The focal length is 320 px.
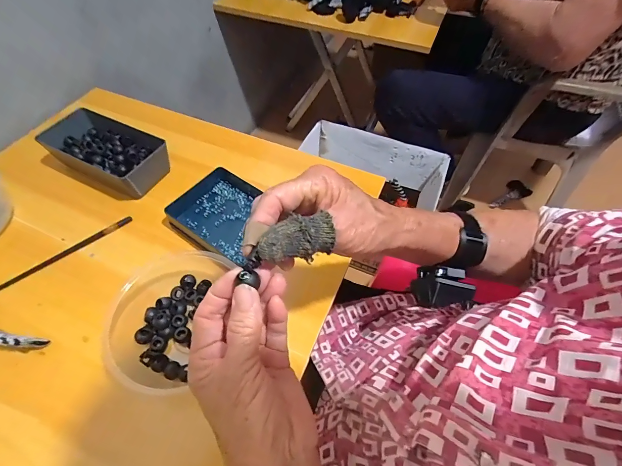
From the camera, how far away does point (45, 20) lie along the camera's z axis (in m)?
0.556

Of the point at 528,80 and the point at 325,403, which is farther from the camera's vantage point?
the point at 528,80

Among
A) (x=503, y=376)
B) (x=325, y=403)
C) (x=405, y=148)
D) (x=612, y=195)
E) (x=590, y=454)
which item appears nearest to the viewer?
(x=590, y=454)

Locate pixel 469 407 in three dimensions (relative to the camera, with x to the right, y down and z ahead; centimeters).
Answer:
(10.2, 11.3, 20.5)

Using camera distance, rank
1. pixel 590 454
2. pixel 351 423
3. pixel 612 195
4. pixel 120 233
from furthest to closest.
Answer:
pixel 612 195 > pixel 120 233 > pixel 351 423 > pixel 590 454

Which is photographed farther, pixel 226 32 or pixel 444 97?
pixel 226 32

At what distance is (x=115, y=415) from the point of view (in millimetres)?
305

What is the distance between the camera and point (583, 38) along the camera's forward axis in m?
0.589

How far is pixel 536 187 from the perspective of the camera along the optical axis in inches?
47.32

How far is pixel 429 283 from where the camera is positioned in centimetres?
30.6

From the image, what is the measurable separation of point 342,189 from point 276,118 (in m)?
1.221

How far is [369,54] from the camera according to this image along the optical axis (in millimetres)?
1190

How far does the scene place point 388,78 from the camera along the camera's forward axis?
852mm

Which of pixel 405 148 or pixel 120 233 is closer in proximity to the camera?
pixel 120 233

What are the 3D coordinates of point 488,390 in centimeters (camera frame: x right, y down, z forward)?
(11.9, 10.6, 21.5)

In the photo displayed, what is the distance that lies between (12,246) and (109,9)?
1.842ft

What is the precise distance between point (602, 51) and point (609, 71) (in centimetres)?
7.4

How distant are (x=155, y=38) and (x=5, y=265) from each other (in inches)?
25.43

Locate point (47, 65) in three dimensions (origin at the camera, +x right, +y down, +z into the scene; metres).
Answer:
(-0.506, -0.321, 0.601)

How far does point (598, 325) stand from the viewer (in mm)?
208

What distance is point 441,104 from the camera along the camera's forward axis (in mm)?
836

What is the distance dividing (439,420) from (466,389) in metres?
0.029

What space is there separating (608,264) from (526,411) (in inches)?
4.32
